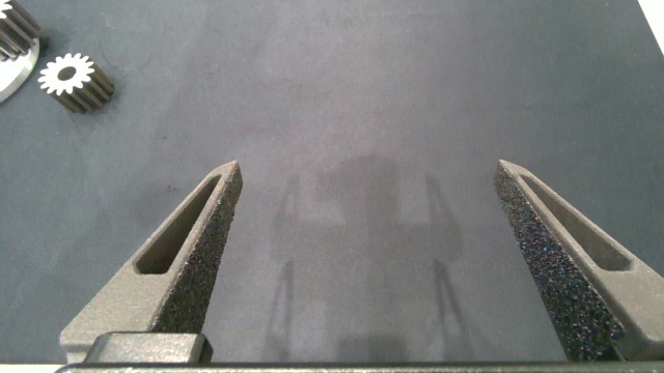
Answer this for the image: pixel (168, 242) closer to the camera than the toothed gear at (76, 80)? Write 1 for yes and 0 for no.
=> 1
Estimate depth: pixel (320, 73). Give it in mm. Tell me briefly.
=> 285 millimetres or so.
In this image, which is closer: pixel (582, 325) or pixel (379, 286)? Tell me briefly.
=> Going with pixel (582, 325).
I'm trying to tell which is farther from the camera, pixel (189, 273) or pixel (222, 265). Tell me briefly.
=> Pixel (222, 265) is further.
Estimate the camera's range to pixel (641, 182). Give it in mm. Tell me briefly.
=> 239 millimetres or so.
